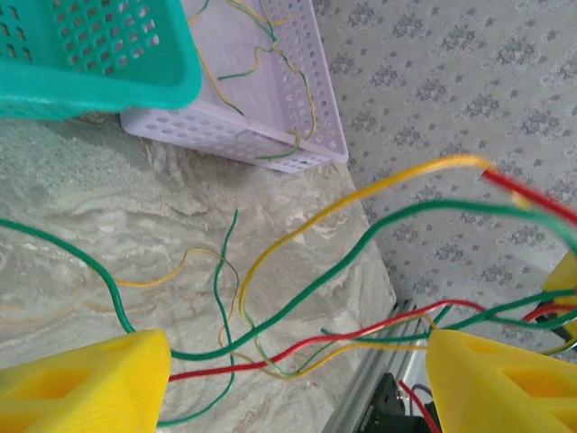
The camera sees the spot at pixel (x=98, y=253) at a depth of 9.7 inches.
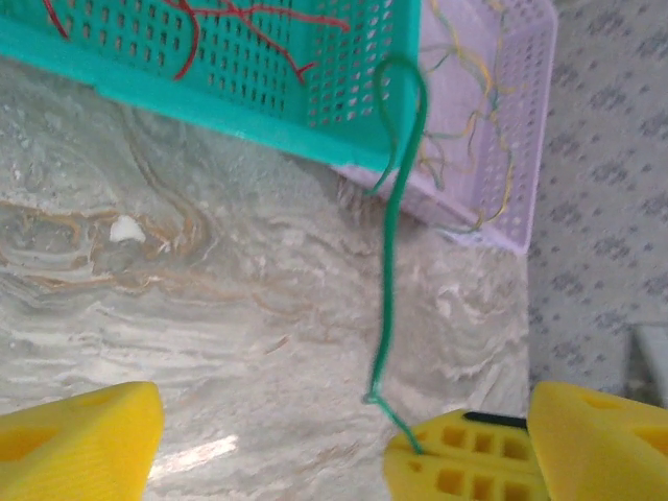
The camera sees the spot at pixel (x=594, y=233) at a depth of 25.4 inches.
